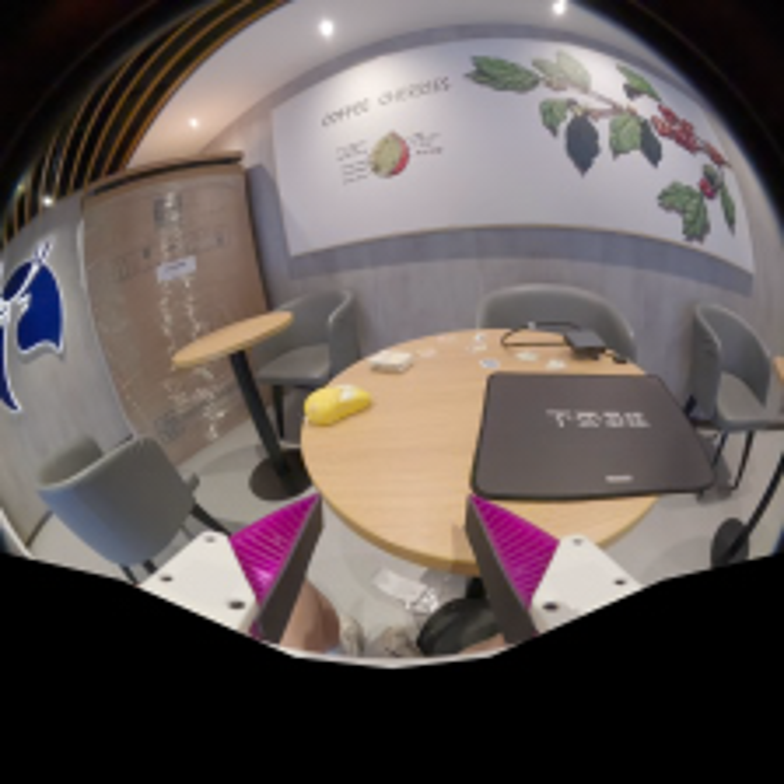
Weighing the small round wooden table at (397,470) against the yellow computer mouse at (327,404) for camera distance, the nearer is the small round wooden table.
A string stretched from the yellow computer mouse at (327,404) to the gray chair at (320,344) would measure 1.673 metres.
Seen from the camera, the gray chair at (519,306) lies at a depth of 1.138 metres.
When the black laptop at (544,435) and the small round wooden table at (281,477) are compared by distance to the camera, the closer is the black laptop.
